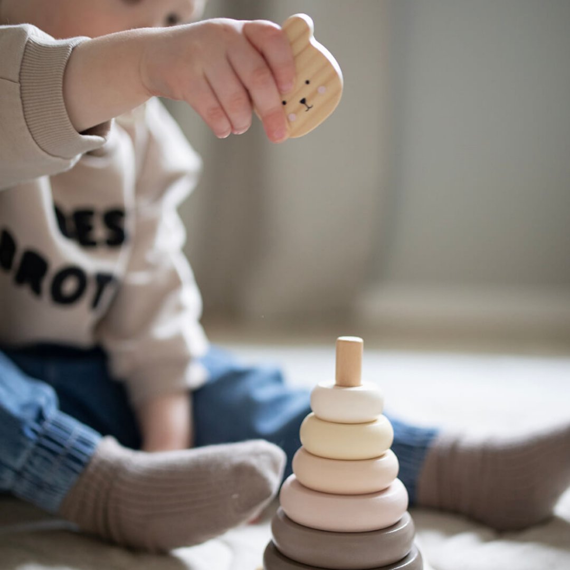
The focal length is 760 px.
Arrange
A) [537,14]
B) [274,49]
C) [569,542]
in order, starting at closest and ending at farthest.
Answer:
[274,49] < [569,542] < [537,14]

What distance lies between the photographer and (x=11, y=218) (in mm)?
794

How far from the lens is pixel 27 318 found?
2.66 feet

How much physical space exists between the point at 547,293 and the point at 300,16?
1.39 meters

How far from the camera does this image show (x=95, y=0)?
2.22 ft

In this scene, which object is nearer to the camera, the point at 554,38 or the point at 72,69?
the point at 72,69

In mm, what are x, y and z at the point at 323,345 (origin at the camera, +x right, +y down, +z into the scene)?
(77, 121, 1532)

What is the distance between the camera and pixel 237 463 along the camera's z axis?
0.60m

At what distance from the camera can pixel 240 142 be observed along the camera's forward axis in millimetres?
1721

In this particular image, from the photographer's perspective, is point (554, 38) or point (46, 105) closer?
point (46, 105)

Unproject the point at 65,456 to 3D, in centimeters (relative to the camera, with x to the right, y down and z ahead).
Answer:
(-18, 14, 63)

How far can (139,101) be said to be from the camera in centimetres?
50

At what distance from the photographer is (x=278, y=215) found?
173 cm

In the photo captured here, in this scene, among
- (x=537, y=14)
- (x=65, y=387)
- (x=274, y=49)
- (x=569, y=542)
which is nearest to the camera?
(x=274, y=49)

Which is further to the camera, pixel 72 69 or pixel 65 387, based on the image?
pixel 65 387

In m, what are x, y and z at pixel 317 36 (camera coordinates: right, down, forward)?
(0.06, -0.47, 1.45)

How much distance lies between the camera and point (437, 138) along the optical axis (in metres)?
1.73

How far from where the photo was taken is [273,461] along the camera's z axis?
0.60 metres

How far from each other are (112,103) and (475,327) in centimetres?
132

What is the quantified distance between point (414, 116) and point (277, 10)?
0.38 metres

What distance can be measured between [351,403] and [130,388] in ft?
1.43

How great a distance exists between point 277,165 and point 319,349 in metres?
0.46

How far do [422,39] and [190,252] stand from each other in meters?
0.71
